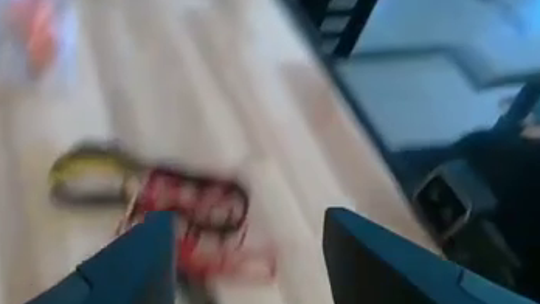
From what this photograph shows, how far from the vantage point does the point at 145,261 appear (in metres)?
0.075

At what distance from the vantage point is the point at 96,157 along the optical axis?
0.372 metres

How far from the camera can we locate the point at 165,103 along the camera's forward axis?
44.1 cm

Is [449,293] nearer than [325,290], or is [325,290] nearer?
[449,293]

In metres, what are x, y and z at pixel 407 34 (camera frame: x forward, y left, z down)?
(2.109, -0.548, -0.475)

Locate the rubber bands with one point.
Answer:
(174, 199)

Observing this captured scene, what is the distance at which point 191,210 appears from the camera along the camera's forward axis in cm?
37.0

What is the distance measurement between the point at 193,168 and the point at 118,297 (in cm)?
33.9

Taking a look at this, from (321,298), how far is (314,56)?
0.278m

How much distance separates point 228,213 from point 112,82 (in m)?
0.166

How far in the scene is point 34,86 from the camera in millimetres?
411

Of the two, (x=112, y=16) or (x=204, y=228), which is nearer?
(x=204, y=228)

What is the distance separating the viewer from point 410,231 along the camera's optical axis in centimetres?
41.7

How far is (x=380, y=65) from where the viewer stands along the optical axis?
194.3 cm

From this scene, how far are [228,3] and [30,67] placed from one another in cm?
24.1

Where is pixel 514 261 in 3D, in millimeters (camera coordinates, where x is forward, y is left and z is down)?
(379, -172, 78)

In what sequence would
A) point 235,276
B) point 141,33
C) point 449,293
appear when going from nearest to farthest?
point 449,293, point 235,276, point 141,33

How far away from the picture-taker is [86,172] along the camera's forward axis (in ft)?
1.196
